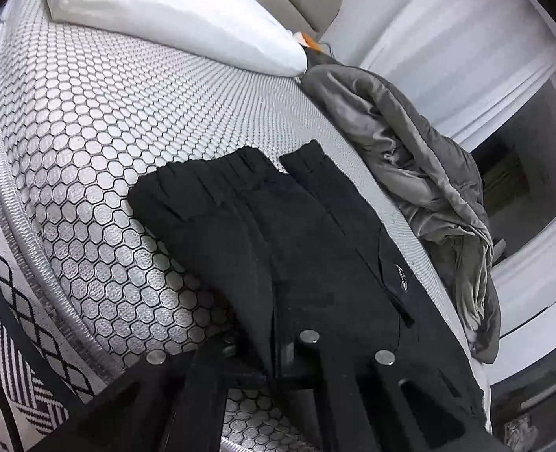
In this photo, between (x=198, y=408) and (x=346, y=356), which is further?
(x=346, y=356)

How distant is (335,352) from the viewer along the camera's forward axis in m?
0.071

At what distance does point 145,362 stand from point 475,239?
2.848 feet

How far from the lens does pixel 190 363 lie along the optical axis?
0.065 metres

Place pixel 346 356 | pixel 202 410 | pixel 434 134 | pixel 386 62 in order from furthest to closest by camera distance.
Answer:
pixel 386 62 > pixel 434 134 > pixel 346 356 > pixel 202 410

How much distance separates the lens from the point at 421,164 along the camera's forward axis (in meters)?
0.557

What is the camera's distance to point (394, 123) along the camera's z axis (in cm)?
54.4

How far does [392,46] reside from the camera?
4.348 feet

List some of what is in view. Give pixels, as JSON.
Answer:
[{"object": "small white logo", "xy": [401, 275]}, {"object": "black pants", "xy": [300, 246]}, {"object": "bed", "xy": [93, 128]}, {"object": "white pillow", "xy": [183, 21]}, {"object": "rumpled grey duvet", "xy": [414, 165]}]

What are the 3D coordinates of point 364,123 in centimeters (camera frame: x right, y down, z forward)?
(23.3, -27.6, 58.1)

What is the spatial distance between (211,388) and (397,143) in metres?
0.675

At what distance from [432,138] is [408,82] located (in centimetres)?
154.0

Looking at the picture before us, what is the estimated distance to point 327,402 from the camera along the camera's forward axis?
51 millimetres

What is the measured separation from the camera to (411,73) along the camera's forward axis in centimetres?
141.7

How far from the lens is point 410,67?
1.377 meters

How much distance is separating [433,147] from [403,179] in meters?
0.128

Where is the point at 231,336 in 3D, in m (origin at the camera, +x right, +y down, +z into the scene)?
(-0.017, 0.041, 0.082)

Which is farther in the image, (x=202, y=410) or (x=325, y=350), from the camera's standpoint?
(x=325, y=350)
